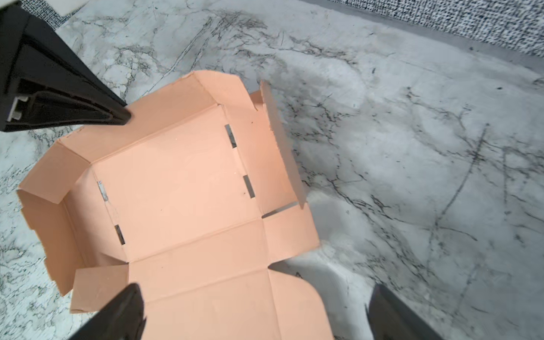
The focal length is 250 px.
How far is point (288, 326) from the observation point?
197 mm

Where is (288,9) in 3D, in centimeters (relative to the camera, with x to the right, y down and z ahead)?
(2.3, -22.4, 36.7)

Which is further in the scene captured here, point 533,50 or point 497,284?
point 533,50

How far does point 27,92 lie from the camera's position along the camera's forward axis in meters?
0.136

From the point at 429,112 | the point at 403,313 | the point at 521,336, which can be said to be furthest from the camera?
the point at 429,112

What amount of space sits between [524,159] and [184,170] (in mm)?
292

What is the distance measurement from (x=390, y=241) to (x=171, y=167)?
0.650ft

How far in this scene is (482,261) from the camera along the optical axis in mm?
201

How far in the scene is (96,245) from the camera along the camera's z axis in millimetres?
243

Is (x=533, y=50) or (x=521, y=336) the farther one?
(x=533, y=50)

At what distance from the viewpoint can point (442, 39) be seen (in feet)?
0.958

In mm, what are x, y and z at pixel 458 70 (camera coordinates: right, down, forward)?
(195, -98, 271)

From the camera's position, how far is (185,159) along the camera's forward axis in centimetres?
21.8

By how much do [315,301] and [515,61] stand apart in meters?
0.296

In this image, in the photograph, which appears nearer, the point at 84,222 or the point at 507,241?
the point at 507,241

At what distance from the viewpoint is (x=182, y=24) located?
1.335ft

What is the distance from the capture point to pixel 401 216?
0.224 m

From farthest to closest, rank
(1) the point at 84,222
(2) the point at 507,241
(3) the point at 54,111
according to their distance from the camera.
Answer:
(1) the point at 84,222
(2) the point at 507,241
(3) the point at 54,111

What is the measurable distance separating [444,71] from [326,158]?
0.156 meters

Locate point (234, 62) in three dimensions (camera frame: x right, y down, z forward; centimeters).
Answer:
(-5.4, -14.2, 34.5)

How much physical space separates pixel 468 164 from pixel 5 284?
0.495m

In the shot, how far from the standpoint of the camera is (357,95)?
283mm

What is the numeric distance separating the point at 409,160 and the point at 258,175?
0.144 metres
